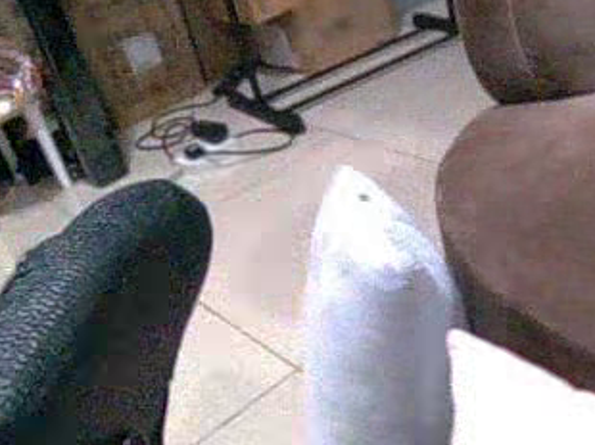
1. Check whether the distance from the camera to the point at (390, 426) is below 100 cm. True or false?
true
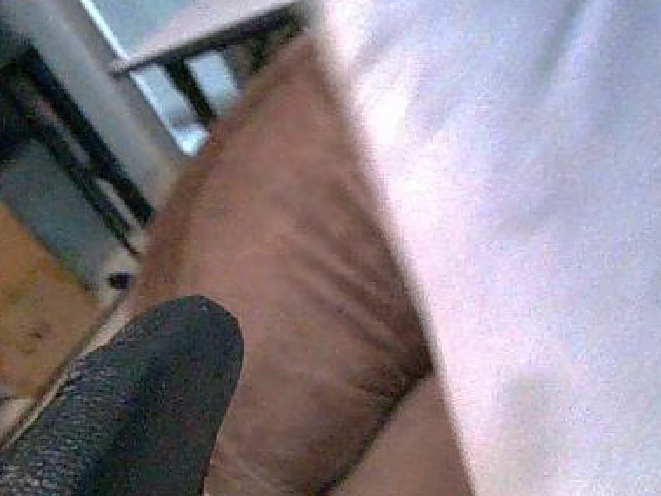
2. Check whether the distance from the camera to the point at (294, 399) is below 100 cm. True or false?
true
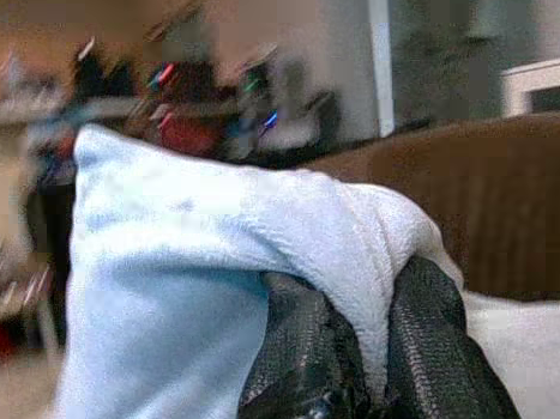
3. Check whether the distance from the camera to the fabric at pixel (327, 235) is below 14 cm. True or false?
true
